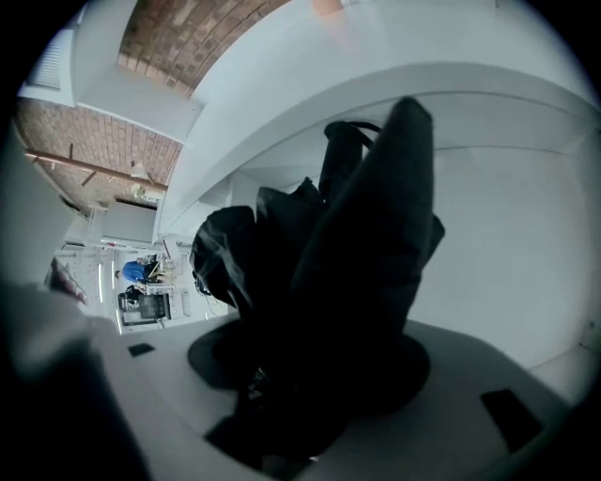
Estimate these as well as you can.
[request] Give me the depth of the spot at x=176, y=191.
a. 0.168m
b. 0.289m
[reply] a
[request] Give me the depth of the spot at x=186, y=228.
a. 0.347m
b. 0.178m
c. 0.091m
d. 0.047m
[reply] a
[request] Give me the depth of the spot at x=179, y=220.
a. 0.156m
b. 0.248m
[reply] b
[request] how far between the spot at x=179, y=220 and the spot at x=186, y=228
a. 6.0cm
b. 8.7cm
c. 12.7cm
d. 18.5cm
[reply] c
